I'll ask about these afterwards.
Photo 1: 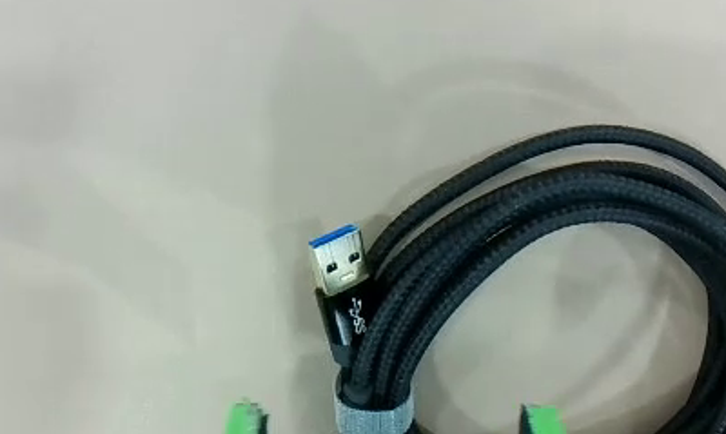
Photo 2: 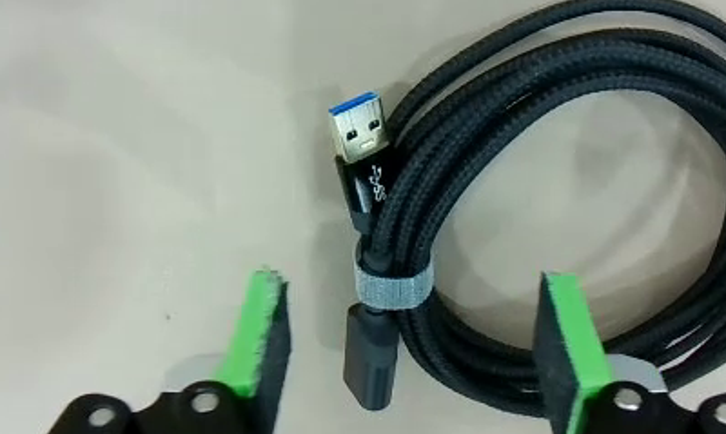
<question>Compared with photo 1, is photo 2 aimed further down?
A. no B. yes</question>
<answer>B. yes</answer>
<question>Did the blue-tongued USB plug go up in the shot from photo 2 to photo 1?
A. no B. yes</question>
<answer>A. no</answer>
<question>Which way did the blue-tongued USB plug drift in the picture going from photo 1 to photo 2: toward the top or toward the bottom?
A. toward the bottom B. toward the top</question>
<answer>B. toward the top</answer>
